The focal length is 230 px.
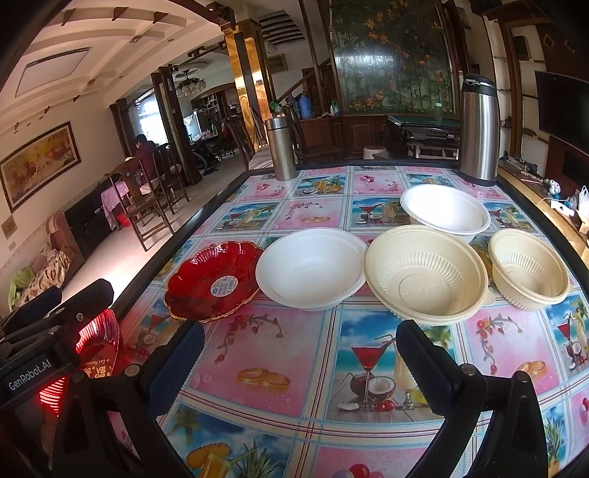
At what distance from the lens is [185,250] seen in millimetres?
428

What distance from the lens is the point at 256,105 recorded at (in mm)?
2926

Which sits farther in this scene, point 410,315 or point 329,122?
point 329,122

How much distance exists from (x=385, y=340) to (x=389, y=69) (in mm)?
3559

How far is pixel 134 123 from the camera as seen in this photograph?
12.078 ft

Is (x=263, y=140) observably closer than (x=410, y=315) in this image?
No

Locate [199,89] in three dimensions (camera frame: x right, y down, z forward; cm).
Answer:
(-246.0, -393.2, 467.3)

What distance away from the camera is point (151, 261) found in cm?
42.3

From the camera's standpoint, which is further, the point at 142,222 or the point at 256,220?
the point at 142,222

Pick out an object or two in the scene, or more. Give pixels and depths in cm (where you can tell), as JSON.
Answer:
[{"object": "small cream bowl", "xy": [528, 265]}, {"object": "large cream bowl", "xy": [424, 273], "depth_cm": 25.8}]

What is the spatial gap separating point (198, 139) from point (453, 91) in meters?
5.43

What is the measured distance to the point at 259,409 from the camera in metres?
0.16

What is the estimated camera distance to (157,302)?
31.0cm

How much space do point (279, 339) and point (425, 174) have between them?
1.870 ft

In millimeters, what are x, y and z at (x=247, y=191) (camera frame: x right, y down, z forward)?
(-132, -137, 636)

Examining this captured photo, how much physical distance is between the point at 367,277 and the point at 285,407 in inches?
5.79

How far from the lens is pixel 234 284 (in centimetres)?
31.5

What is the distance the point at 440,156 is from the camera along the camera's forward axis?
1849 millimetres
